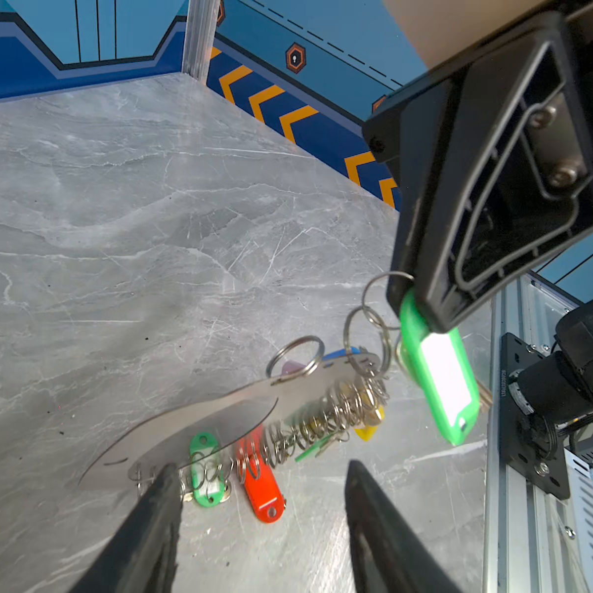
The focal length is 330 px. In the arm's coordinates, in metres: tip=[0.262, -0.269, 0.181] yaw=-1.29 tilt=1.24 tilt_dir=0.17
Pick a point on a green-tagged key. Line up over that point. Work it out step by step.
Green-tagged key: pixel (442, 379)
Going straight down, the gripper lands at: (178, 564)
Offset right in the picture ≈ 0.047 m
Offset up in the picture ≈ 0.021 m
Picture right, in the arm's axes = (cos(yaw), sin(yaw)) = (cos(-1.29), sin(-1.29)) = (0.277, -0.961)
Picture up, in the arm's axes = (-sin(yaw), cos(yaw)) = (0.961, 0.277)
Move = offset right · picture right + offset up · picture up = 0.047 · (0.277, -0.961) + 0.021 · (0.961, 0.277) = (0.033, -0.039) m
Goal = tip + move = (0.262, -0.269) + (0.033, -0.039) = (0.295, -0.308) m
Distance to move = √(0.033² + (-0.039)²) = 0.051 m
Lined up before the move (within 0.02 m)? 0.051 ≥ 0.02, so no
